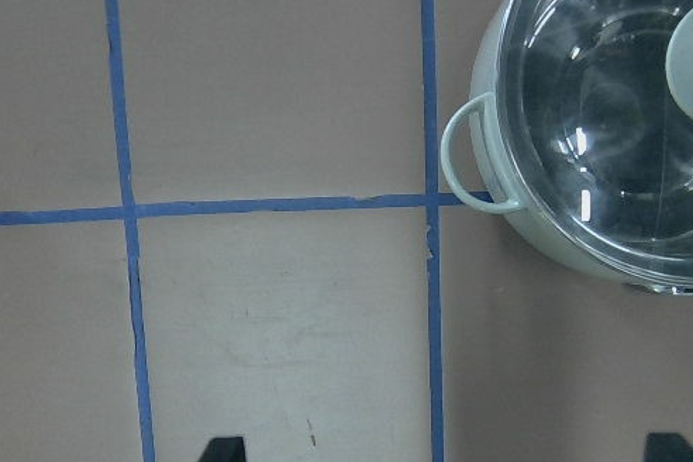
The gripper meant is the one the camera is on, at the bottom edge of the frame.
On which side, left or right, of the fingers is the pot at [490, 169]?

right

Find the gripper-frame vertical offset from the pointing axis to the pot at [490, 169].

2.4 in up

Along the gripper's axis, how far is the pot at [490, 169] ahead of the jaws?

roughly 10.9 in

